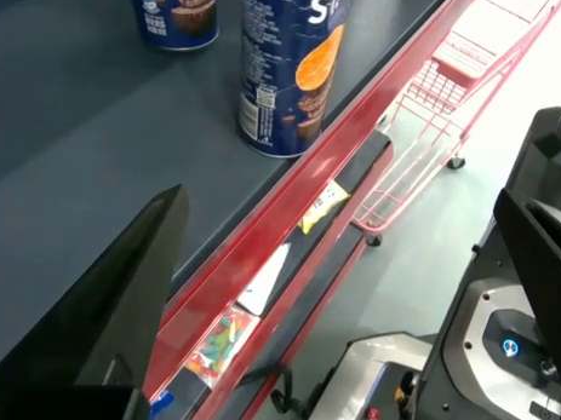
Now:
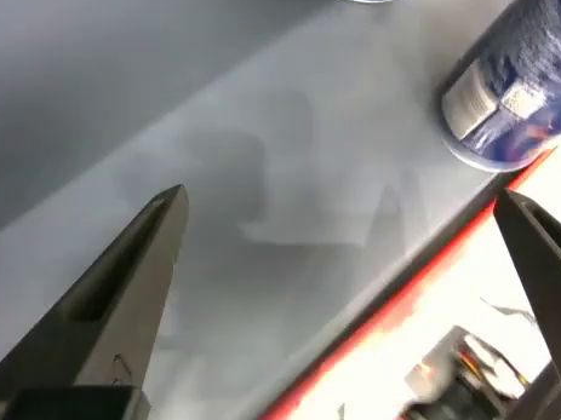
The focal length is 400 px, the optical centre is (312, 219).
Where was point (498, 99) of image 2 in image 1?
[255, 102]
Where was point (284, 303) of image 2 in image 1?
hidden
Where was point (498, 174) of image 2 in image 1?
[291, 162]
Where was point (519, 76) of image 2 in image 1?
[255, 83]
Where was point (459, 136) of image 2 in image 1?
[254, 137]
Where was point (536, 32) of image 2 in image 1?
[247, 54]
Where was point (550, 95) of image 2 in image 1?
[273, 87]
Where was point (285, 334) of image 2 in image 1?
hidden
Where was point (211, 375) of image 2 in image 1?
hidden
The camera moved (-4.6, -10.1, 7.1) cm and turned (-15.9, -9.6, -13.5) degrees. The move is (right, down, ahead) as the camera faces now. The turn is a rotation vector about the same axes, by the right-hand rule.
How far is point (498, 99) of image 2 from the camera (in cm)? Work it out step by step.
Same point in image 1: (255, 102)
Lens distortion: small
Without the rotation = (255, 102) rotated by (15.9, 9.6, 13.5) degrees = (366, -35)
Shift in y = -35 - 99 = -134 px
Pixels from centre = -35 - 219 = -254 px
Depth = (focal length * move down - pixels from centre * move ahead) / shift = (400 * (-10.1) - (-254) * 7.1) / (-134) = (-4040 - (-1803.4)) / (-134) = -2236.6 / (-134) = 16.7 cm
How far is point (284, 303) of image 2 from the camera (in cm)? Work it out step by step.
Same point in image 1: hidden, so can't triangulate
Depth by eye ≈ 19.2 cm
